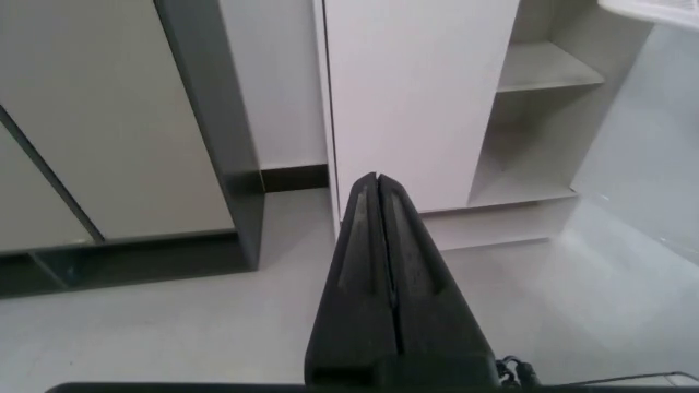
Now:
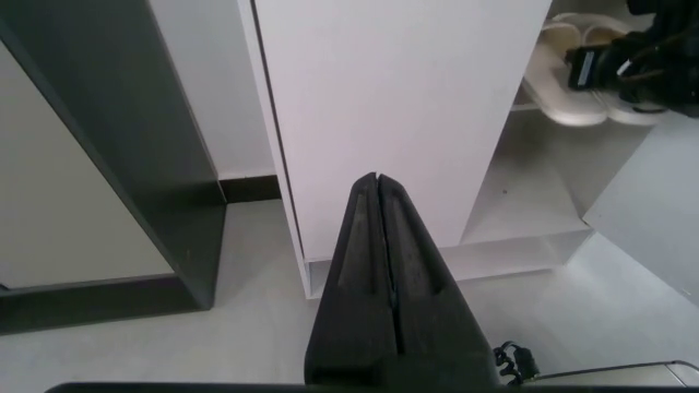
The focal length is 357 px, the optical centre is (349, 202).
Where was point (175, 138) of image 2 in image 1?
[234, 126]
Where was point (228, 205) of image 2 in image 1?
[266, 194]
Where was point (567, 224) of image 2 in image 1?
[558, 191]
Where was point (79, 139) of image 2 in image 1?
[186, 107]
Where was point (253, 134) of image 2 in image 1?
[292, 129]
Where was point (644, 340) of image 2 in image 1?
[633, 293]
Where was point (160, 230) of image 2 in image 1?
[227, 191]
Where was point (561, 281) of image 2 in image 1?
[559, 250]
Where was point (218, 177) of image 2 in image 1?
[260, 167]
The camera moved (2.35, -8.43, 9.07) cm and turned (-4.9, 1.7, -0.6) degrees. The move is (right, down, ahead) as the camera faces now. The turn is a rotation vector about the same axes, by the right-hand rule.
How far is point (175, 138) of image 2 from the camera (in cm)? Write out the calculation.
In image 1: (234, 126)
Lens distortion: small
With the camera's turn undone = (234, 126) rotated by (4.9, -1.7, 0.6) degrees = (220, 91)
Disparity in y = 91 − 138 = -47 px
Pixels from centre = 91 − 202 = -111 px
Depth = (focal length × move down − pixels from centre × move ahead) ÷ disparity = (357 × (-8.43) − (-111) × 9.07) ÷ (-47) = (-3009.51 − (-1006.77)) ÷ (-47) = -2002.74 ÷ (-47) = 42.6 cm
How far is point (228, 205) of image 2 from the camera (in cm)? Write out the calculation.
In image 1: (266, 194)
Lens distortion: small
With the camera's turn undone = (266, 194) rotated by (4.9, -1.7, 0.6) degrees = (254, 162)
Disparity in y = 162 − 205 = -43 px
Pixels from centre = 162 − 202 = -40 px
Depth = (focal length × move down − pixels from centre × move ahead) ÷ disparity = (357 × (-8.43) − (-40) × 9.07) ÷ (-43) = (-3009.51 − (-362.8)) ÷ (-43) = -2646.71 ÷ (-43) = 61.6 cm
